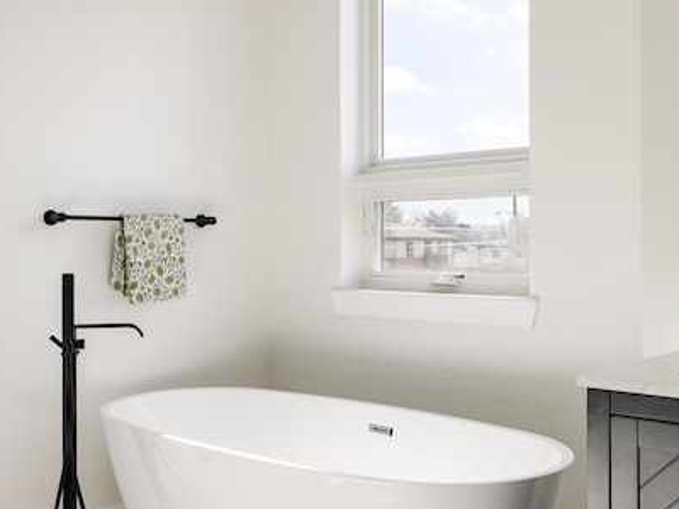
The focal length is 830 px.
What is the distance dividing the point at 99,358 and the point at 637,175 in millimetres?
2009

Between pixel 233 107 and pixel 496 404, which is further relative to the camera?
pixel 233 107

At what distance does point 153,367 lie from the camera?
3.31m

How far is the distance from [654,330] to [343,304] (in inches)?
55.3

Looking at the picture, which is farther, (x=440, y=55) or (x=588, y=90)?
(x=440, y=55)

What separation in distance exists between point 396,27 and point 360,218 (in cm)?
81

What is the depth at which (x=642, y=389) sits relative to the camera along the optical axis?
1664mm

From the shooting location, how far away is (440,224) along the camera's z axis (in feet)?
10.9

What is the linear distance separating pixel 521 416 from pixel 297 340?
44.4 inches

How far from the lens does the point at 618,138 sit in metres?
2.62

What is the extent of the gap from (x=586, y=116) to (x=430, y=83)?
2.80 ft

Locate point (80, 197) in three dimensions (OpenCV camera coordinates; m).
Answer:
(-0.95, -0.21, 3.09)

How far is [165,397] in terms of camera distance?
3089 millimetres

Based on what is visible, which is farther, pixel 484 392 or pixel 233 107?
pixel 233 107

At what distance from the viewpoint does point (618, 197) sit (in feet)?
8.58

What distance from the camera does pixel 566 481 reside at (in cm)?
279

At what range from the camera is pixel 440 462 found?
2682mm

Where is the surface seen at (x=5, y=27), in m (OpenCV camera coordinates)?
(-1.15, -0.78, 2.89)

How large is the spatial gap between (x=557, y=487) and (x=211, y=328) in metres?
1.79

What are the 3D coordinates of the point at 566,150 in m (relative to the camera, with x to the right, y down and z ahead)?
(0.75, -0.34, 2.75)

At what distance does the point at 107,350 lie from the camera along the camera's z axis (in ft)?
10.4
